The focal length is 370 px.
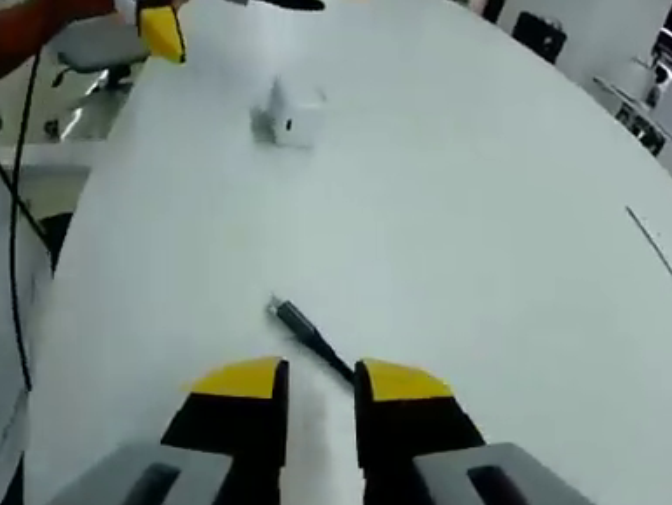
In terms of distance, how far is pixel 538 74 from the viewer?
81.9 centimetres

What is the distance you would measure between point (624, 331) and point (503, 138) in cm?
25.7

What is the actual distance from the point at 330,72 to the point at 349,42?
143 mm

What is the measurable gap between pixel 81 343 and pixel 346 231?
0.15 meters

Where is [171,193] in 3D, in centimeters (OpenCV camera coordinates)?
(-9.3, -3.2, 19.2)

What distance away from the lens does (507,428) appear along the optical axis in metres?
0.15

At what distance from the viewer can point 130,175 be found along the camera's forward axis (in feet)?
0.62

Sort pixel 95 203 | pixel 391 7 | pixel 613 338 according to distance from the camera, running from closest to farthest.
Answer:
1. pixel 95 203
2. pixel 613 338
3. pixel 391 7

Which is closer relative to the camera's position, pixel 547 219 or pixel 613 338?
pixel 613 338

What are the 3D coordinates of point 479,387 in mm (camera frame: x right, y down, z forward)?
(72, 70, 168)

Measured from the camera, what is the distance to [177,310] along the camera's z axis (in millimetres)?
151

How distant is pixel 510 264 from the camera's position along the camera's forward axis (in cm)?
23.7

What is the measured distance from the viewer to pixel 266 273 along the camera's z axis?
178mm

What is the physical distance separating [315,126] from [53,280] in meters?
0.19

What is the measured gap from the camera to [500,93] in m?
0.52

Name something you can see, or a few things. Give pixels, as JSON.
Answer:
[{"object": "black Type-C cable", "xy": [309, 338]}]

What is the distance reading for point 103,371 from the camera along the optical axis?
0.12m

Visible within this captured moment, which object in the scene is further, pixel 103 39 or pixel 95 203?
pixel 103 39
